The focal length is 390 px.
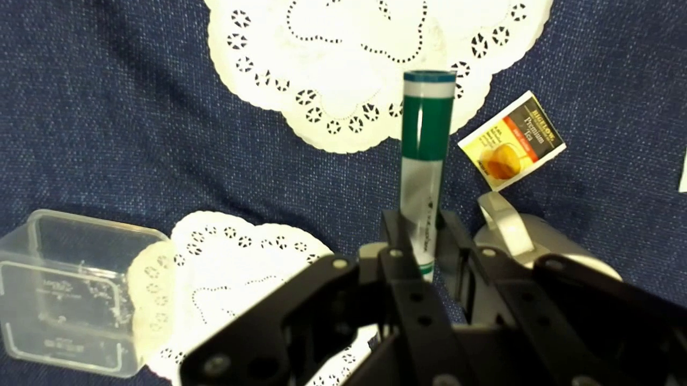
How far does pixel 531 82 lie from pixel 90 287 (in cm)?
39.3

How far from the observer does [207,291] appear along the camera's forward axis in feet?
1.24

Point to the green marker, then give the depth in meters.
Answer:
[423, 171], 0.153 meters

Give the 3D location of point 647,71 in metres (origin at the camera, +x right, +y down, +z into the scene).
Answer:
(0.219, -0.089, 0.288)

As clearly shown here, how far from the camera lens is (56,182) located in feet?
1.13

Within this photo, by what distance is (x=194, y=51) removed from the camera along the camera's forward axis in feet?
0.98

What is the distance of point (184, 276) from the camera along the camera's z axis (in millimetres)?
373

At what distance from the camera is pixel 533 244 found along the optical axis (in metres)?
0.26

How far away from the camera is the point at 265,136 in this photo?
32.0cm

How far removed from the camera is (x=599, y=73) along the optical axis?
289 mm

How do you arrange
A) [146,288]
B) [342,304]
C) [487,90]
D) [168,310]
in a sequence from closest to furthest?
[342,304]
[487,90]
[146,288]
[168,310]

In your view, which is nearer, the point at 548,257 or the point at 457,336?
the point at 457,336

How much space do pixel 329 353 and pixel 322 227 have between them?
232 millimetres

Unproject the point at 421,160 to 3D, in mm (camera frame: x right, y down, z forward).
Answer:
(29, -13, 151)

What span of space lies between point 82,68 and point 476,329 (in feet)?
1.12

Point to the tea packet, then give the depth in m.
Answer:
[510,141], 0.310 m

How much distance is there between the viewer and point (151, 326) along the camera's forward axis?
0.37 meters

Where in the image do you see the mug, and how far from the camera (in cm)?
(553,243), 27.2 cm

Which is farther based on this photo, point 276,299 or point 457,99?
point 457,99

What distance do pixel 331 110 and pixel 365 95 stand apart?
0.03m
